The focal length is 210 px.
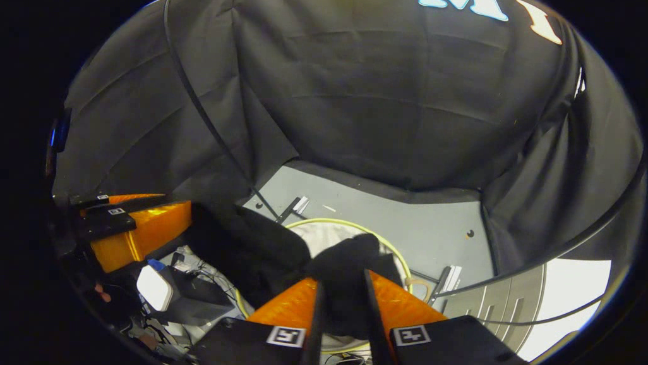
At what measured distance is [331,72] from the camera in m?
0.69

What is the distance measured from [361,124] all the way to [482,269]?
3.152ft

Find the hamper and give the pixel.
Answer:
(348,222)

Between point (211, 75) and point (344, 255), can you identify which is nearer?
point (344, 255)

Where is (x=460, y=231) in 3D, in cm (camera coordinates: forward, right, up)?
(80.6, 66.8, -27.5)

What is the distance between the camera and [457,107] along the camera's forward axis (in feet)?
1.93

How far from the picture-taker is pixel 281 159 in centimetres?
112.4

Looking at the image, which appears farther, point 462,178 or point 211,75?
point 462,178

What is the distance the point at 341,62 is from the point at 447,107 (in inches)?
17.57

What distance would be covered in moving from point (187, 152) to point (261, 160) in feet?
1.35

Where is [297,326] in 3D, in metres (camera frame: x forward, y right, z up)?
(0.075, -0.015, -0.080)

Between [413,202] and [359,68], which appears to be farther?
[413,202]

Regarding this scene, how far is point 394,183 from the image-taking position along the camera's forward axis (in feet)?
3.33

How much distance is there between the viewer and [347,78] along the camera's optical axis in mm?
692

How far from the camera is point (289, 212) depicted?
3.049ft

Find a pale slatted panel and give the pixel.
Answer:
(526, 300)

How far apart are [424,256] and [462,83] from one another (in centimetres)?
81.7

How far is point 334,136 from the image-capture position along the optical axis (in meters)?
0.94

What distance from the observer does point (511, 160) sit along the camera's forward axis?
2.030 ft
